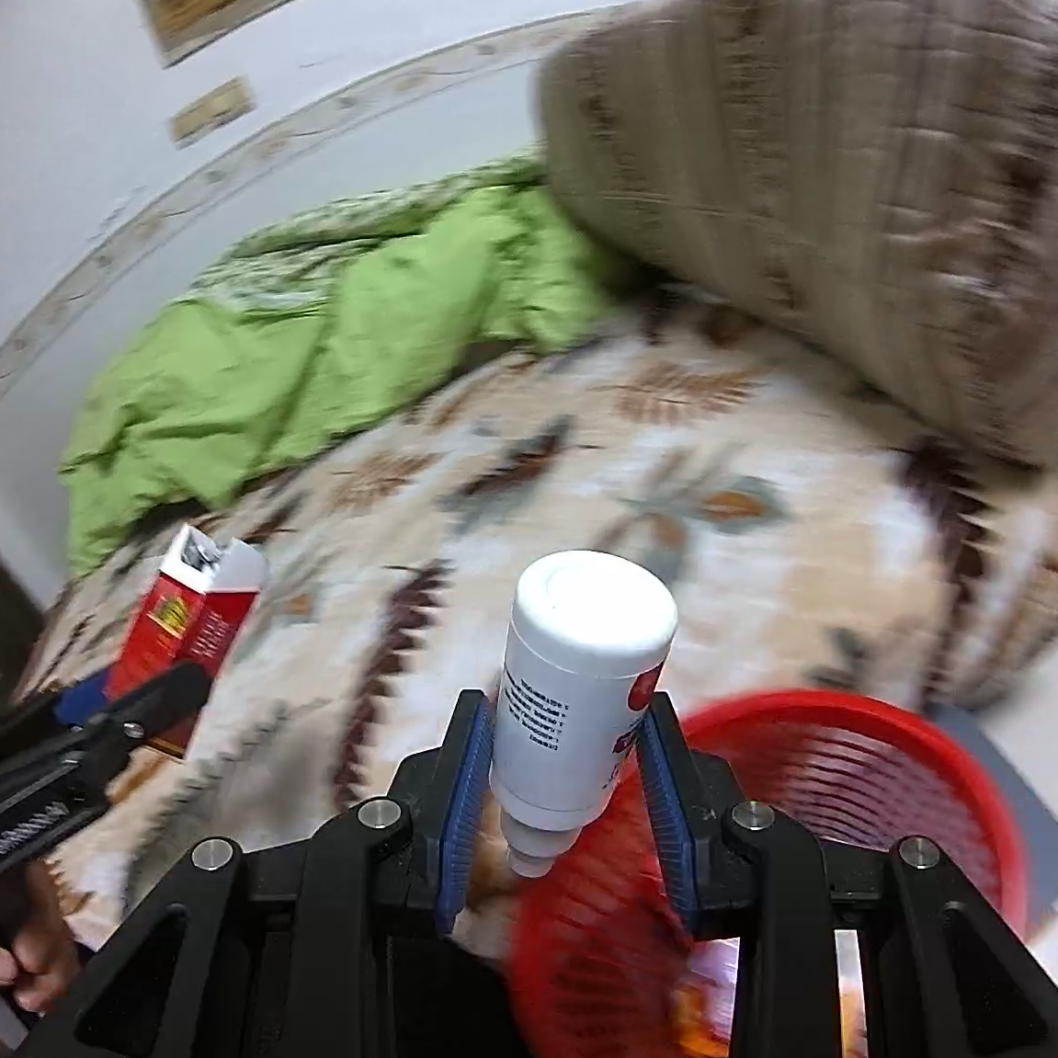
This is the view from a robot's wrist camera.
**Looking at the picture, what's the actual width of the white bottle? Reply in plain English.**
Around 1.1 in across.

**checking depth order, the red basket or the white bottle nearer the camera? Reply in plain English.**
I'd say the white bottle.

